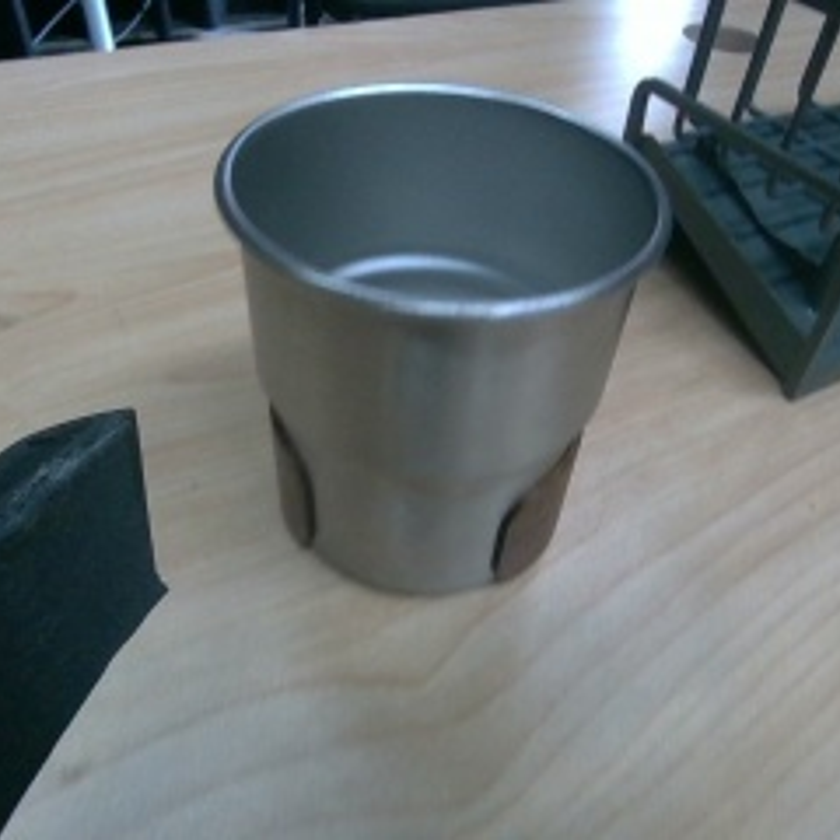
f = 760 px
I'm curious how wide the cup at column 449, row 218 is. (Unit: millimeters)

65

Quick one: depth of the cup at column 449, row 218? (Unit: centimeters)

17.9

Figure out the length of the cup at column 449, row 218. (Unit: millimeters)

106

